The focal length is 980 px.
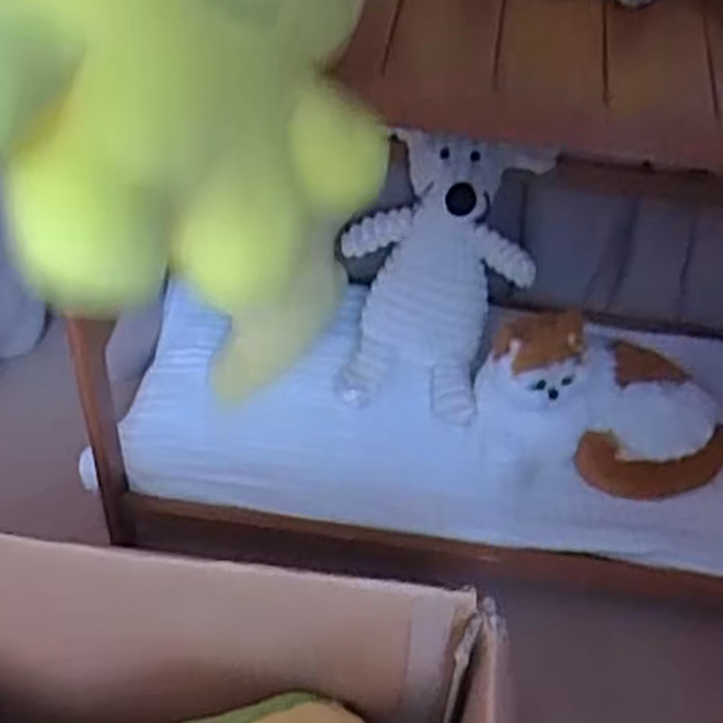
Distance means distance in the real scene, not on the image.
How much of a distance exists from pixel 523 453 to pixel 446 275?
16.9cm

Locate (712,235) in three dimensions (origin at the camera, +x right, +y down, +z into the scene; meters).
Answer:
(0.318, -0.110, 0.907)

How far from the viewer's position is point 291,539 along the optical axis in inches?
29.64

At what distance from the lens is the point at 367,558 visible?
74.5 centimetres

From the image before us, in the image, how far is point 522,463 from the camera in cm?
81.8

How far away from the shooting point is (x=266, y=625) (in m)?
0.517

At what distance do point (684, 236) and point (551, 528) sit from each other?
12.54 inches

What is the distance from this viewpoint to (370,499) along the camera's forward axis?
0.777 meters

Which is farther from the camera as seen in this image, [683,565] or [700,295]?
[700,295]

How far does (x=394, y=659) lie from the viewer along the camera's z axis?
1.713 feet

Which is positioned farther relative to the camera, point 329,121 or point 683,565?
point 683,565

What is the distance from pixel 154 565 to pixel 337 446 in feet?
1.121

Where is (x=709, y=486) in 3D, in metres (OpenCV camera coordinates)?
(0.289, 0.104, 0.796)

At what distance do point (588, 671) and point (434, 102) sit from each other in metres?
0.461

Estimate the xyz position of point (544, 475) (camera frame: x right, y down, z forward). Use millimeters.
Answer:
(154, 96, 811)

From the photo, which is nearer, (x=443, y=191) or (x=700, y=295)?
(x=443, y=191)

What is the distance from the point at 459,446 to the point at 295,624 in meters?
0.344

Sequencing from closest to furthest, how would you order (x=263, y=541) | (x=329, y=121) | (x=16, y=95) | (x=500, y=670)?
(x=16, y=95), (x=329, y=121), (x=500, y=670), (x=263, y=541)

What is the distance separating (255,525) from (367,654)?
0.253m

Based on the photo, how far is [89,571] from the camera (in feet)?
1.627

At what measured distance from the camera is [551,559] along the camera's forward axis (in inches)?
29.60

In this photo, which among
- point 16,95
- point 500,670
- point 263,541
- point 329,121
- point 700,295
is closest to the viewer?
point 16,95

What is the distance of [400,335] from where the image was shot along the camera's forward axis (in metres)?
0.873
